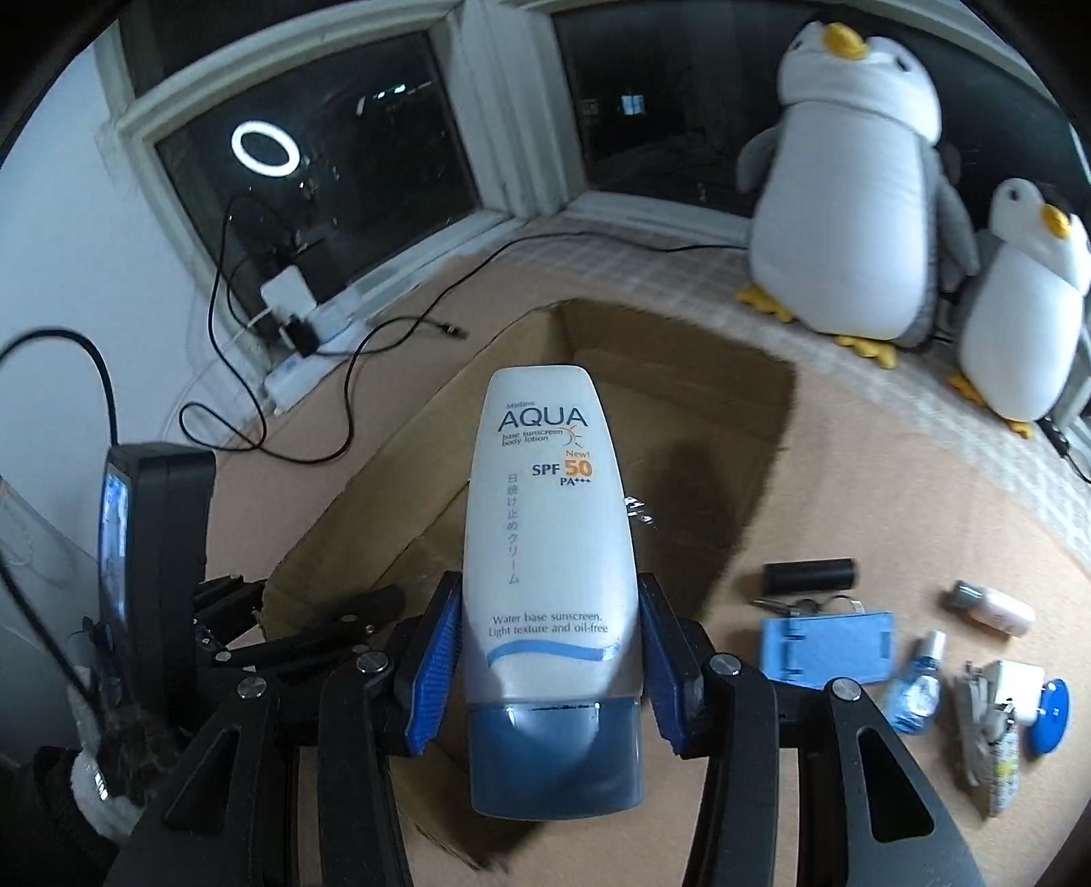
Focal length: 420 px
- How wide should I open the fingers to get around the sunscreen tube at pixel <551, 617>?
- ~0.044 m
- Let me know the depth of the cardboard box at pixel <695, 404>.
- ~0.251 m
